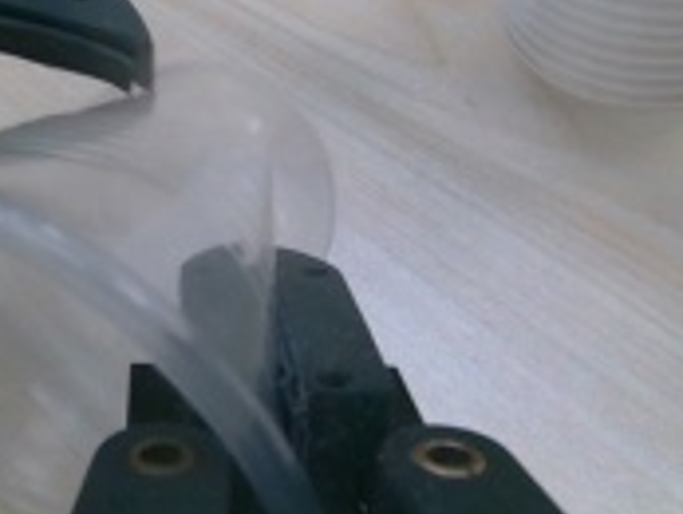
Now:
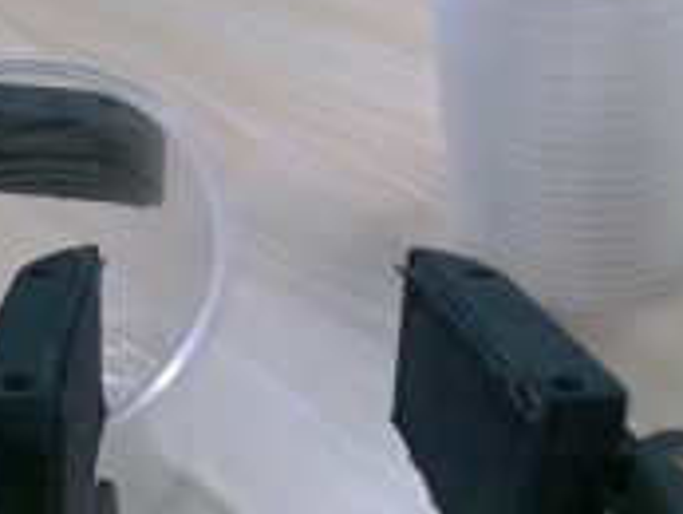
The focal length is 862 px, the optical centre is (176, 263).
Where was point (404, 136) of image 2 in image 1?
out of view
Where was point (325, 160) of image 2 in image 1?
out of view
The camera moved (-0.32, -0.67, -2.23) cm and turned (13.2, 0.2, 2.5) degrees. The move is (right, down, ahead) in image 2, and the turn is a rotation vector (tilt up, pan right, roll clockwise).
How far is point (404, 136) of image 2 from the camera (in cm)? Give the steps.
Same point in image 1: out of view, so can't triangulate
Depth by eye: about 28.1 cm
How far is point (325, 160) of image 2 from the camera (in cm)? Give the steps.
Same point in image 1: out of view, so can't triangulate
Depth by eye: about 28.6 cm
